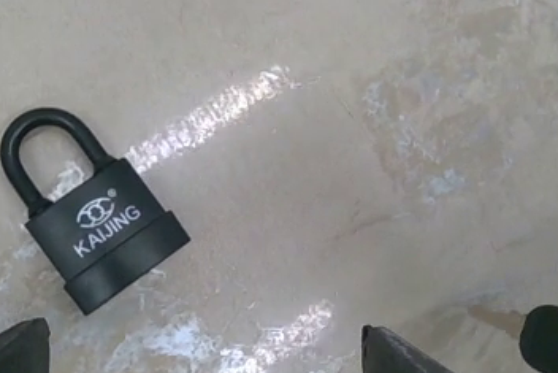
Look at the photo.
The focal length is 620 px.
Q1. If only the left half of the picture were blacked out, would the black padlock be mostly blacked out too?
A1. yes

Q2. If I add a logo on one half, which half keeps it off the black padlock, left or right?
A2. right

